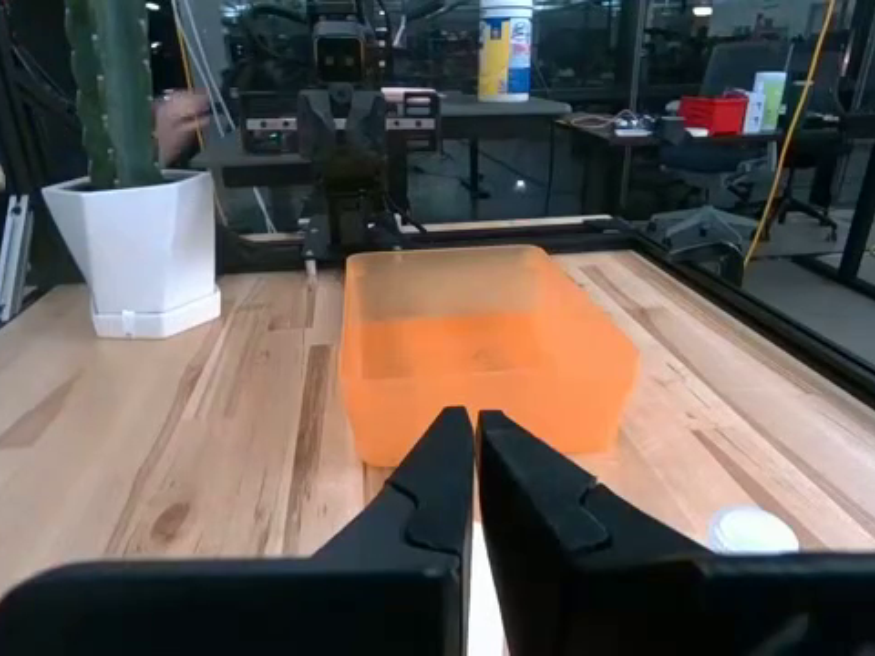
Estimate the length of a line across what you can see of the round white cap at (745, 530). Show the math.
Actual size ≈ 3.1 cm
Opposite edges: (710, 530), (790, 530)
Size in pixels = 790 − 710 = 80 px
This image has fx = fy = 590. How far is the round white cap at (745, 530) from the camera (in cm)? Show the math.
Distance = focal length × actual size ÷ size in pixels = 590 × 3.1 ÷ 80 = 22.9 cm
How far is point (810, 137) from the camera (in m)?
2.54
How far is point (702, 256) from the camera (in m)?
0.67
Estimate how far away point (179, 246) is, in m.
0.55
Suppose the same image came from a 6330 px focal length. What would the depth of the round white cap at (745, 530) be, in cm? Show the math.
Distance = focal length × actual size ÷ size in pixels = 6330 × 3.1 ÷ 80 = 245.3 cm
